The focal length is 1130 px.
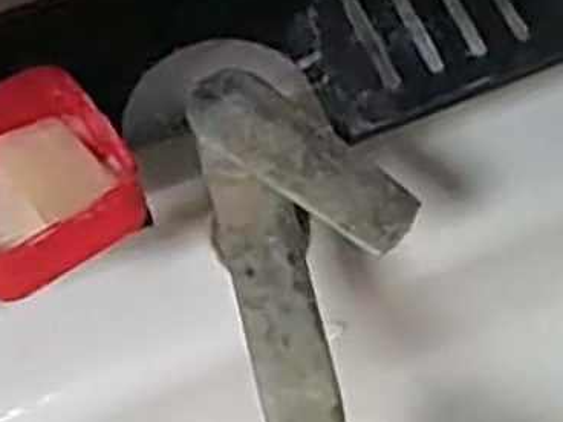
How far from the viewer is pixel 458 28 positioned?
0.575m

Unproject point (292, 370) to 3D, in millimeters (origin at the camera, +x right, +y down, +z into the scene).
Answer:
(6, 73, 516)

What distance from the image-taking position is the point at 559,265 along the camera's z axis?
742 millimetres

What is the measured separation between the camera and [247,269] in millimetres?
538

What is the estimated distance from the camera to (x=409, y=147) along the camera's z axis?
28.64 inches

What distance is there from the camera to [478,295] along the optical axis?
0.745 meters

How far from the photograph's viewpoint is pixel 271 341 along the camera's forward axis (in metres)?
0.525

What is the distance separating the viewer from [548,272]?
0.743 meters

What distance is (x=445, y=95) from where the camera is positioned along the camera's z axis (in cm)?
56.1

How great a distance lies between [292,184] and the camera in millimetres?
520
